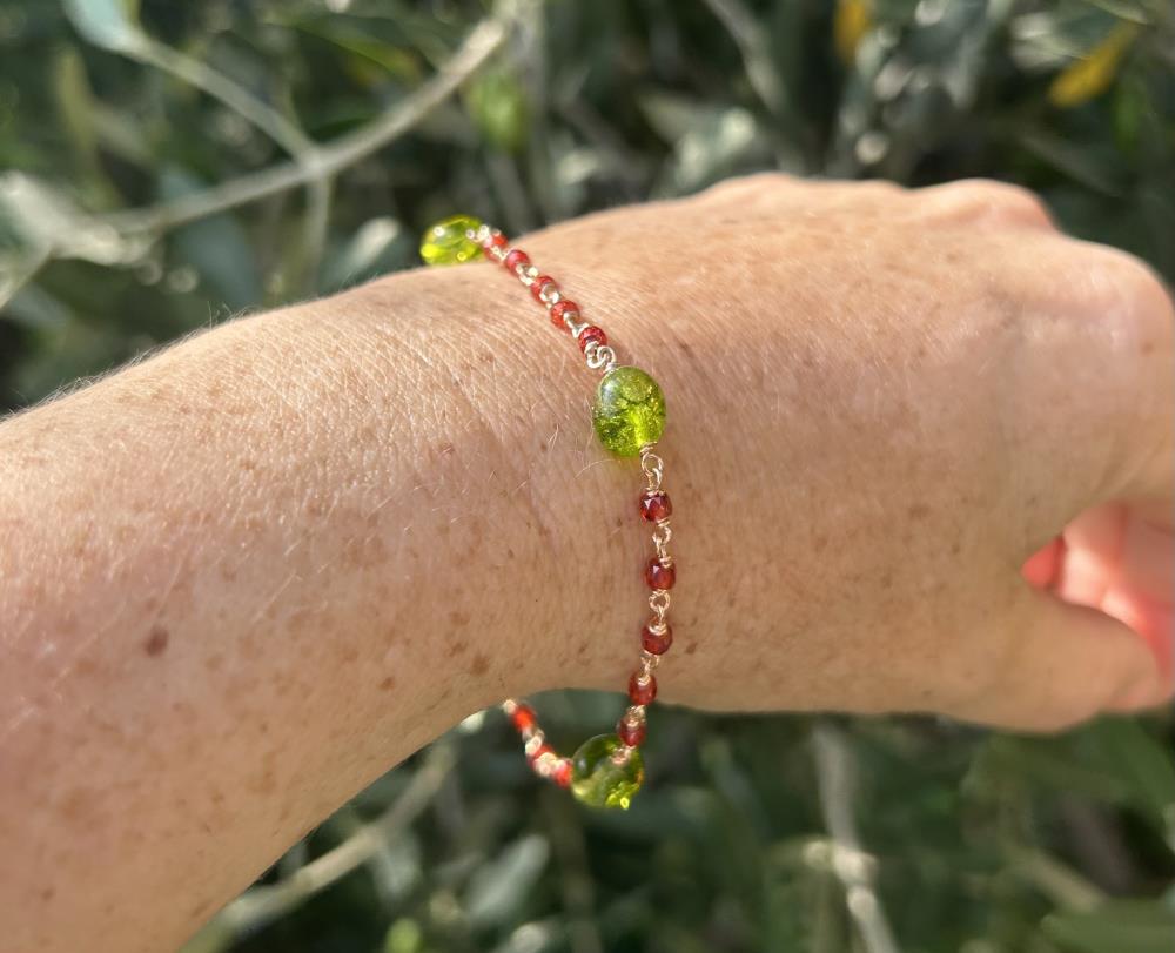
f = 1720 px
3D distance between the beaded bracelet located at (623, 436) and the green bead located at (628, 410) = 0.003 meters
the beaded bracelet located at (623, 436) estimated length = 0.068 meters
